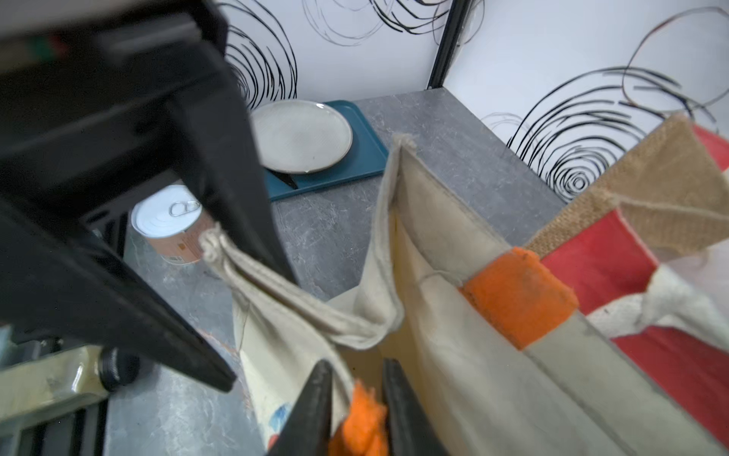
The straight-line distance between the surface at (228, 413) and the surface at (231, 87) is 29 cm.
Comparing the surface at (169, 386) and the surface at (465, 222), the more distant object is the surface at (169, 386).
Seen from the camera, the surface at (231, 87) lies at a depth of 8 cm.
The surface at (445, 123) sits 59 cm from the camera.
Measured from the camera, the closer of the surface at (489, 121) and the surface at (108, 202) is the surface at (108, 202).
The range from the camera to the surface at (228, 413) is 25 cm.
